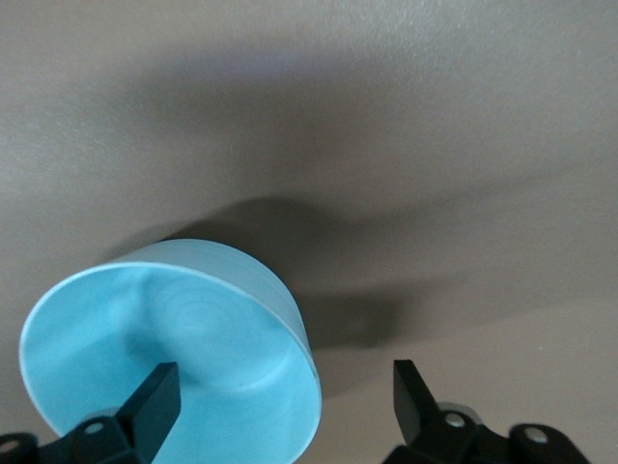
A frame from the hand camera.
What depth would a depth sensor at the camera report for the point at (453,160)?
about 0.151 metres
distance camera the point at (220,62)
about 0.142 metres
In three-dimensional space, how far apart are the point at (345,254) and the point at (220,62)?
about 0.095 metres
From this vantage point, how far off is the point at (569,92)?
about 0.139 metres
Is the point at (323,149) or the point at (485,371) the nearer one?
the point at (323,149)
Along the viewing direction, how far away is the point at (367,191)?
about 0.160 metres
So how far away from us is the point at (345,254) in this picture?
about 0.173 metres
